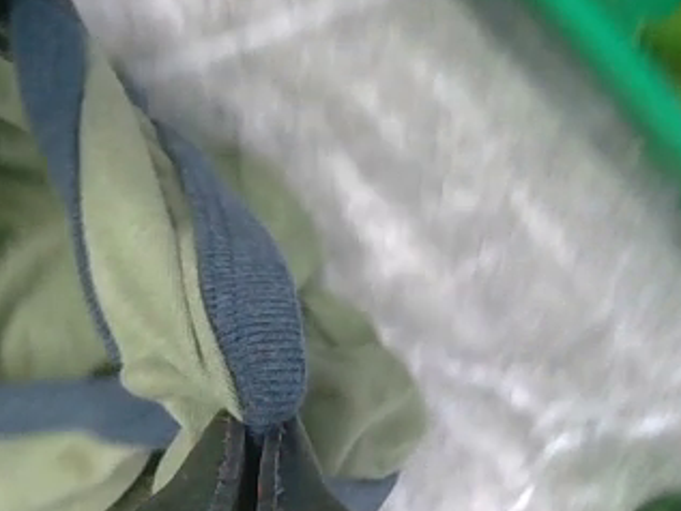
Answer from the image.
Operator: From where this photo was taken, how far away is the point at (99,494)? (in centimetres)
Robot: 23.1cm
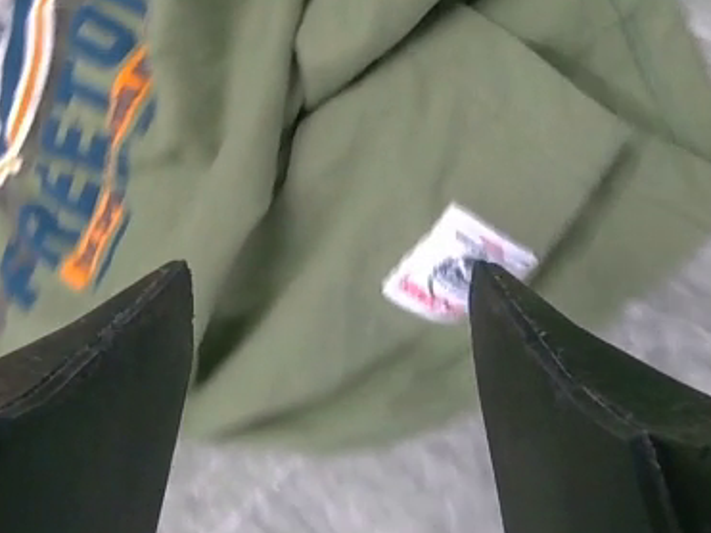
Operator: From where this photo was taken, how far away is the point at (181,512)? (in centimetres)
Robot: 34.2cm
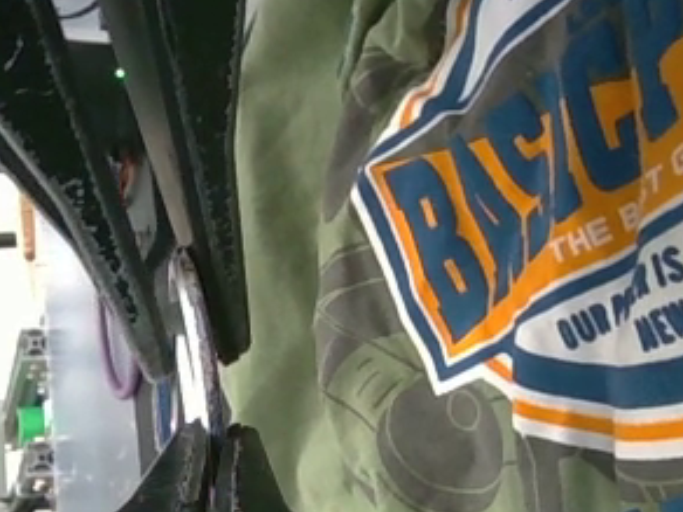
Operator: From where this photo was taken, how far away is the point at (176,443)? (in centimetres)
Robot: 12.9cm
